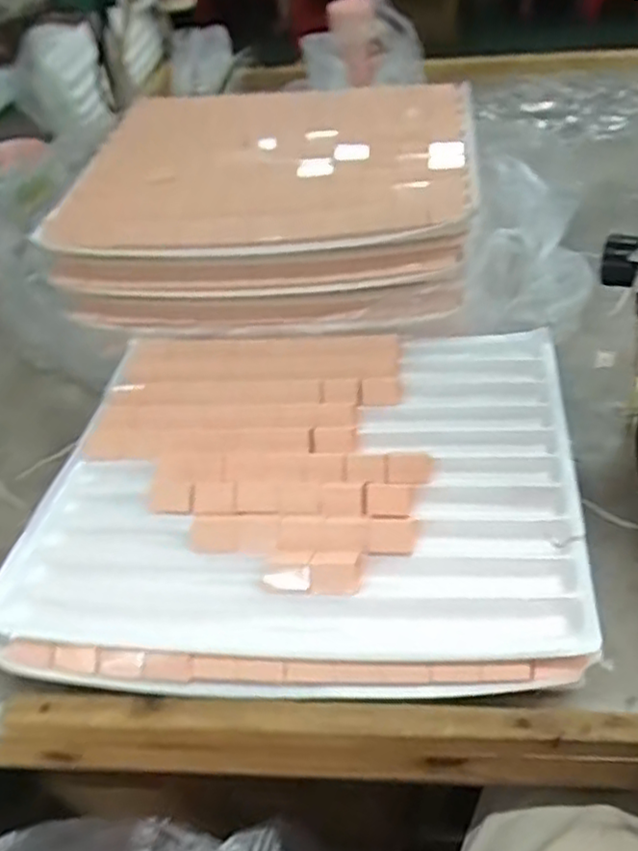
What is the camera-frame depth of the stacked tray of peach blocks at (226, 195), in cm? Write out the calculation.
Edge pixels: (31, 234), (475, 212)
True size across the view ~ 44.6 cm
Size in the image = sqrt((475 - 31)**2 + (234 - 212)**2) = 445 px
Focal length ~ 670 px
Depth = focal length * true size / size in the image = 670 * 44.6 / 445 = 67.2 cm
